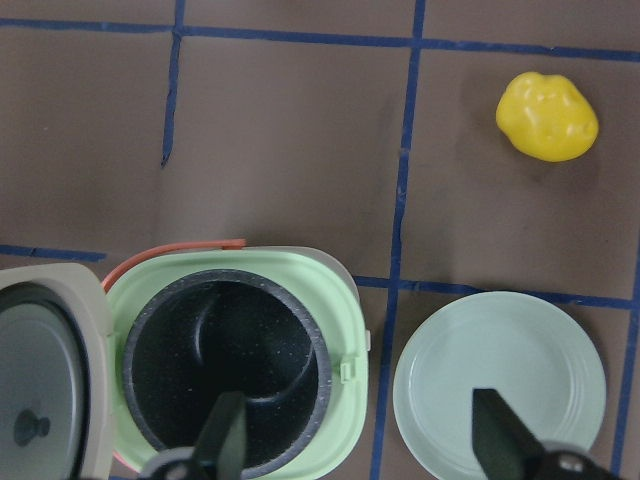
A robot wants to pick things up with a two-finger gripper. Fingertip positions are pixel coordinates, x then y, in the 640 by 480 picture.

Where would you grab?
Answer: [[493, 130], [555, 73]]

